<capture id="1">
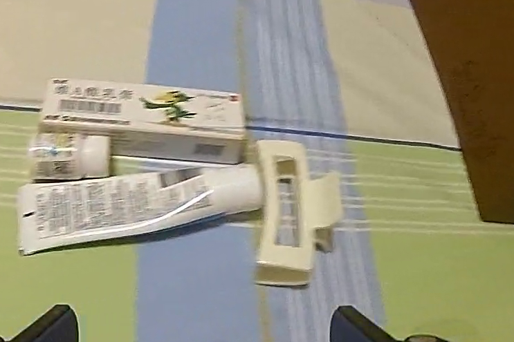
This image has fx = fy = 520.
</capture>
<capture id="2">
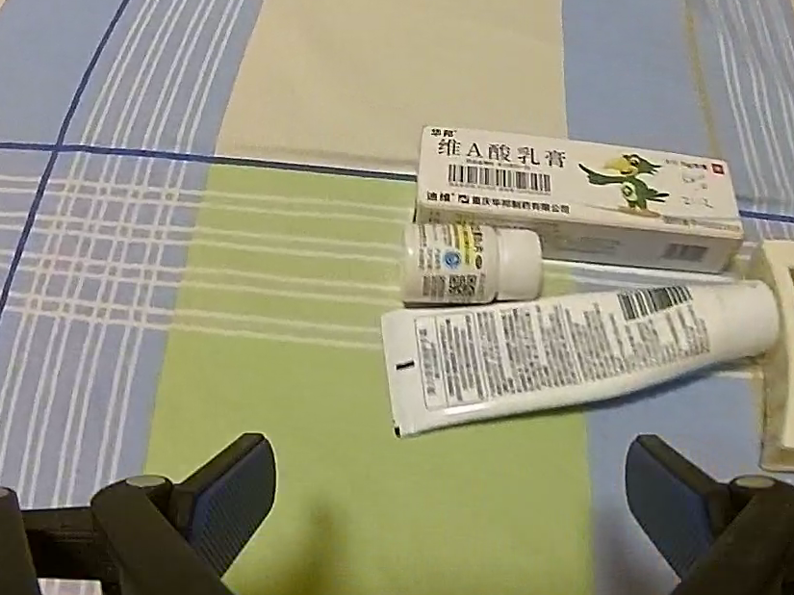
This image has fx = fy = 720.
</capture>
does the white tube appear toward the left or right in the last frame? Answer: right
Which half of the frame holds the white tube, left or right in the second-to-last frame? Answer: left
